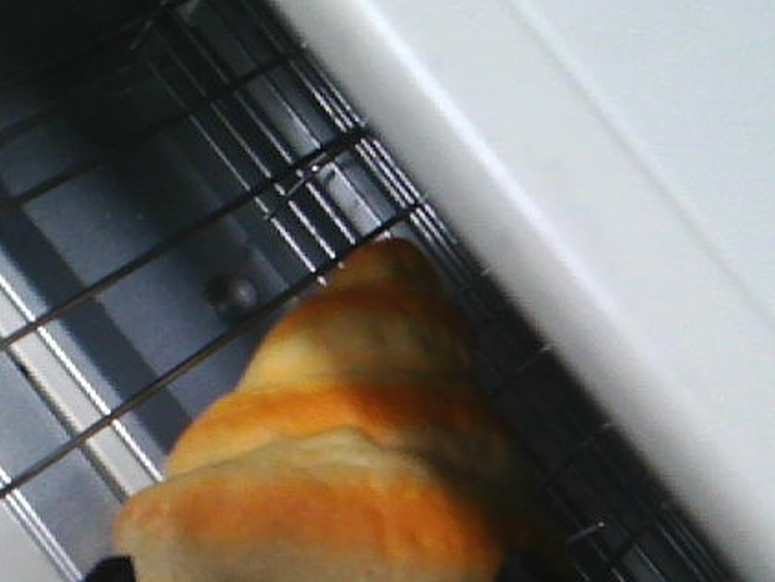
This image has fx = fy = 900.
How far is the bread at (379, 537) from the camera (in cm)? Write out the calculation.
Actual size ≈ 6.7 cm
Edge pixels: (116, 537), (531, 537)
Size in the image = 531 - 116 = 415 px
Distance from the camera = focal length * actual size / size in the image = 900 * 6.7 / 415 = 14.5 cm
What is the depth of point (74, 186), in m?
0.23
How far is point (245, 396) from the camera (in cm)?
16.1
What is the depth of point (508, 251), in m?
0.08
